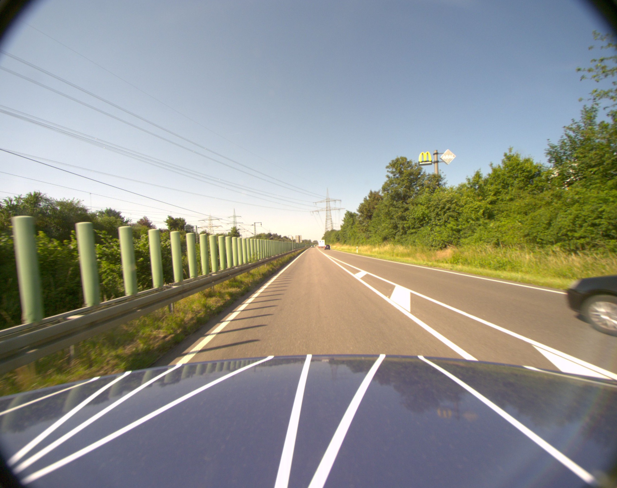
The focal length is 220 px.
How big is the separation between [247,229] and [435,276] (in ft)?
140

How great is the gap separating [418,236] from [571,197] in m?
12.4

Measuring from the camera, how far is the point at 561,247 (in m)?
9.58

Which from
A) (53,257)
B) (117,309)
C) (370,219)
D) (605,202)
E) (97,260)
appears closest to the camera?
(117,309)

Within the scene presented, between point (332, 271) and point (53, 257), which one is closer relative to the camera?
point (53, 257)

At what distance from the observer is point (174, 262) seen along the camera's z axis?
5052 mm

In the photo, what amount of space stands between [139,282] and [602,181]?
18156 millimetres

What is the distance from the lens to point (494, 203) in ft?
49.9

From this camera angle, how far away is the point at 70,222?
30714mm

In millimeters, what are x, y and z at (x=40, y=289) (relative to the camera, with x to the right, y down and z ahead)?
(-5466, 868, 4402)

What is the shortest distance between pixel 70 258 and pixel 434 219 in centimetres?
2115

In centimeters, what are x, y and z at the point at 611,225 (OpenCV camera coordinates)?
(1083, -75, 777)

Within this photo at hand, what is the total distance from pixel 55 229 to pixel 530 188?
52.1m

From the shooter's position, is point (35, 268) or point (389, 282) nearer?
point (35, 268)

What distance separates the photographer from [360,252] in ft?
113

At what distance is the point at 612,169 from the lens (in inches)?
334

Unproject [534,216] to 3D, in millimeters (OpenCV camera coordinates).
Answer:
(11430, -1490, 11018)

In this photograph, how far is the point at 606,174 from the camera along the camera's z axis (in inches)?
343

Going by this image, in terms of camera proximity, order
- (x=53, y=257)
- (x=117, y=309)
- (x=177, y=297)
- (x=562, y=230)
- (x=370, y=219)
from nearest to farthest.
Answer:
(x=117, y=309), (x=177, y=297), (x=53, y=257), (x=562, y=230), (x=370, y=219)

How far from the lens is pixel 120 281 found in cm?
370

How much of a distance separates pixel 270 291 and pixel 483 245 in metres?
14.0

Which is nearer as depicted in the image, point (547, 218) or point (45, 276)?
point (45, 276)

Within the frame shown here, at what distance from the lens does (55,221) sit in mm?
30851
